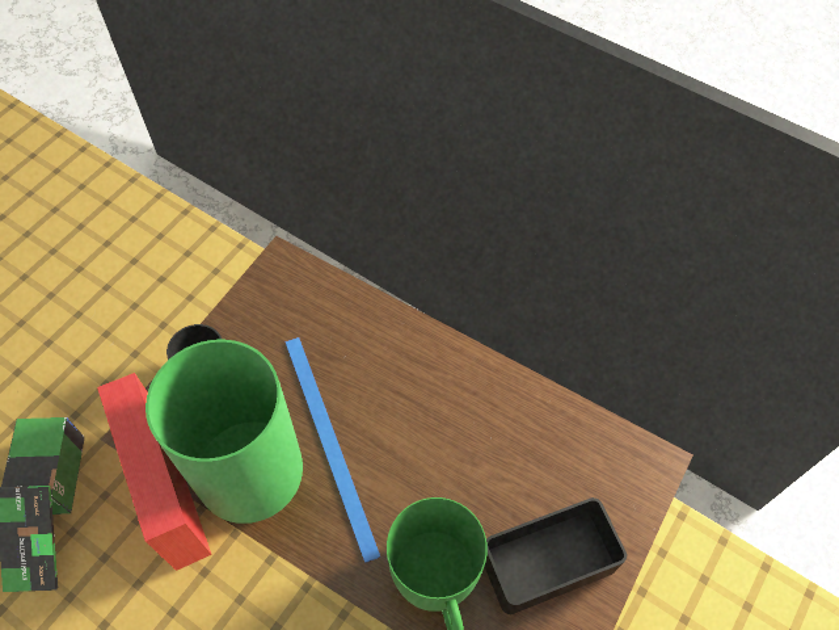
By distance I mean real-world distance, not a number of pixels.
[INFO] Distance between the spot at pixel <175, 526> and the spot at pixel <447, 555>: 10.3 inches
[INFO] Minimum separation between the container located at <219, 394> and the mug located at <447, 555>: 4.6 inches
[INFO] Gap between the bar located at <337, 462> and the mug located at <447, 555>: 0.7 inches
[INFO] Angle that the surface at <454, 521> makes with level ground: 86 degrees
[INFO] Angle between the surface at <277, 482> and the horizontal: 90 degrees
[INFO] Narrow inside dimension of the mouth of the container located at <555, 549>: 2.4 inches
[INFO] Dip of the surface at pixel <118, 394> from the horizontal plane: 0 degrees
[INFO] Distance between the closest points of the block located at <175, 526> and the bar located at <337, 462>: 5.4 inches
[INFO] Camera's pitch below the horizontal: 60 degrees
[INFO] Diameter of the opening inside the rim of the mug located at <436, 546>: 3.4 inches
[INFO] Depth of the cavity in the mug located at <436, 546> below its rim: 3.5 inches
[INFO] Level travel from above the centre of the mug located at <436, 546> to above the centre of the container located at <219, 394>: 8.6 inches
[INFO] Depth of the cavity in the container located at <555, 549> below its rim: 1.7 inches
